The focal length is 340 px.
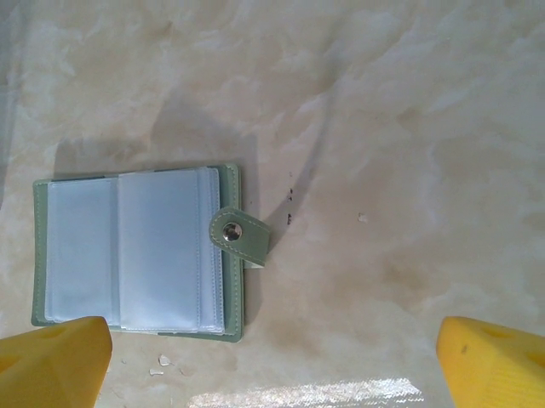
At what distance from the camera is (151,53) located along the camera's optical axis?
0.743 ft

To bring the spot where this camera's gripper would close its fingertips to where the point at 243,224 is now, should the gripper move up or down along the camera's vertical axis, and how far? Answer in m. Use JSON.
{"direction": "up", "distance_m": 0.027}

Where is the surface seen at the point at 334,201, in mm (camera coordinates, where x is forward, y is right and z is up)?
(184, 34, 4)

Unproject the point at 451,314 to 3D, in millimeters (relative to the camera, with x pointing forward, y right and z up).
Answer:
(164, 89, -53)

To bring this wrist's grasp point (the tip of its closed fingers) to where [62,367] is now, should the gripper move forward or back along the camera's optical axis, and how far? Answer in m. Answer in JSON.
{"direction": "back", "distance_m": 0.019}

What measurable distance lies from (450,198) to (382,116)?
0.179ft

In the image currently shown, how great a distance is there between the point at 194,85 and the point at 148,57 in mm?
44

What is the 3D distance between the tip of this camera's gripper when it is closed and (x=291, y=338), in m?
0.102

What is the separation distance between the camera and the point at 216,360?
20.0 centimetres

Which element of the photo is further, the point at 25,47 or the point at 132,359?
the point at 25,47

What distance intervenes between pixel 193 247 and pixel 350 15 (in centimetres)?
16.1

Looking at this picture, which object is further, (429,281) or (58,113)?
(58,113)

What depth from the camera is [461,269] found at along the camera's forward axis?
0.538ft

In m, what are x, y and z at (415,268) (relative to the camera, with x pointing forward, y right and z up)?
(0.170, 0.073, -0.031)

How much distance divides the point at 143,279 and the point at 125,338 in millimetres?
49

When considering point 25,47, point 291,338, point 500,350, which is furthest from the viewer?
point 25,47

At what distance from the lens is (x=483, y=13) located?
0.167m

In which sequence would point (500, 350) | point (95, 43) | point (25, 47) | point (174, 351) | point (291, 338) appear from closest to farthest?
point (500, 350)
point (291, 338)
point (174, 351)
point (95, 43)
point (25, 47)

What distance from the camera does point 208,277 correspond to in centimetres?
19.6

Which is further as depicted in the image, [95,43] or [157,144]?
[95,43]

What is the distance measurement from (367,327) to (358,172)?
82mm

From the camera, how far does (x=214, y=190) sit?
0.200 m

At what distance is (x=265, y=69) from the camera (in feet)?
0.659

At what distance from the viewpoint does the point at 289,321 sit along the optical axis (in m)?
0.188

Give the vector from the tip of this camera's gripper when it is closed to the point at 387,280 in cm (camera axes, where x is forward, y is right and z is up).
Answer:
(8.1, 5.9, -0.2)

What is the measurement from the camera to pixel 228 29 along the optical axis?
8.26 inches

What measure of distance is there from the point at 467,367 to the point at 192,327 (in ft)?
0.497
